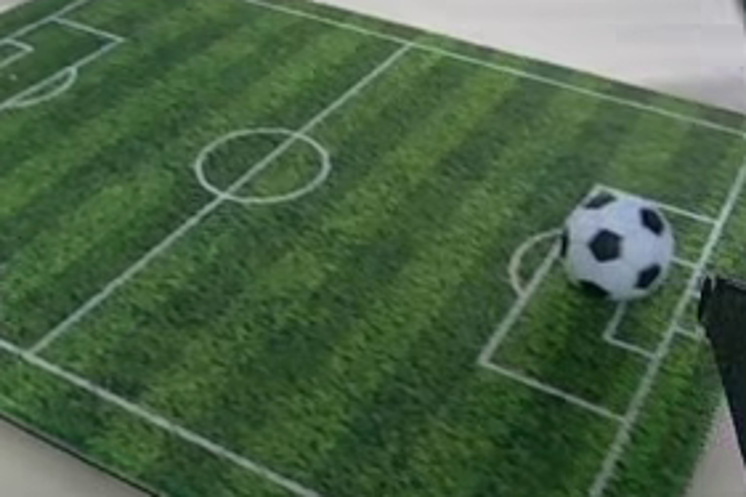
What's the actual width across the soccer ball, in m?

around 0.02 meters

